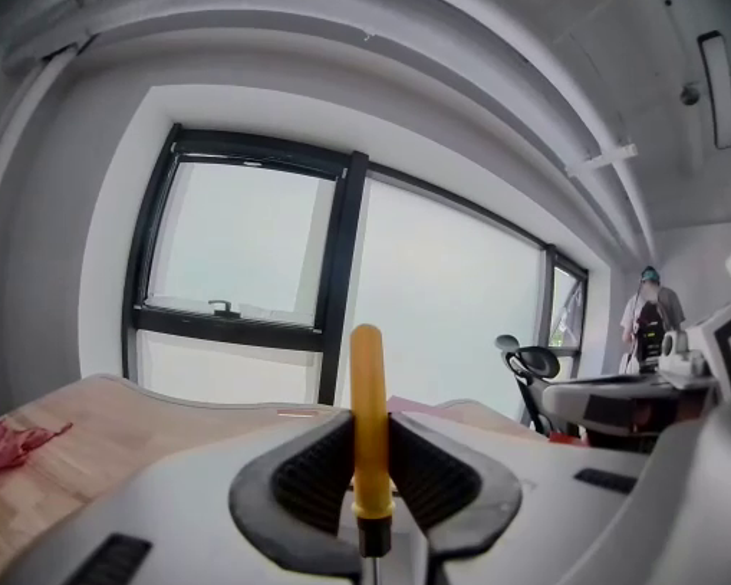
### The point at 220,256 — depth? (Unit: centimetres) Number only.
85.5

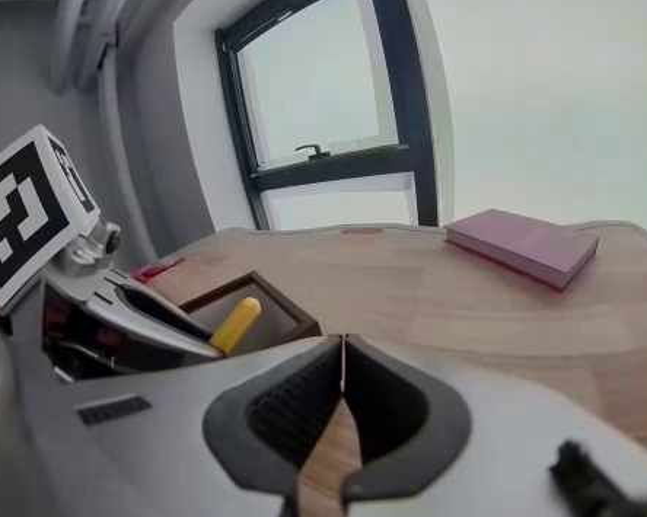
### The screwdriver handle at 235,324 — depth? (Unit: centimetres) Number only.
17.1

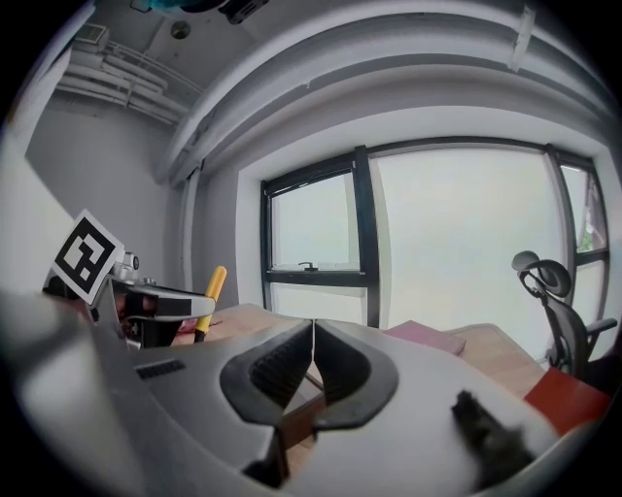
### The screwdriver at 218,281 — depth? (Unit: centimetres) Number only.
18.1

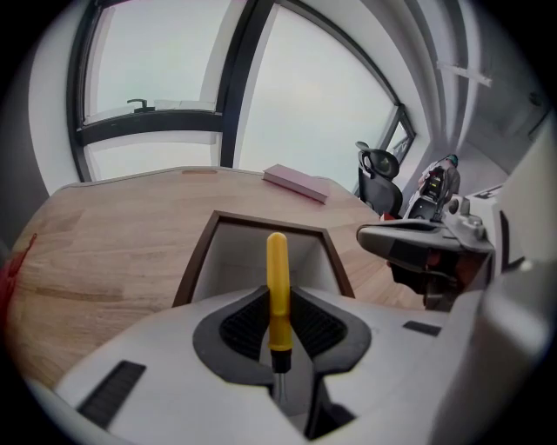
### The yellow handle at 277,286 — depth? (Unit: centimetres) Number only.
10.5

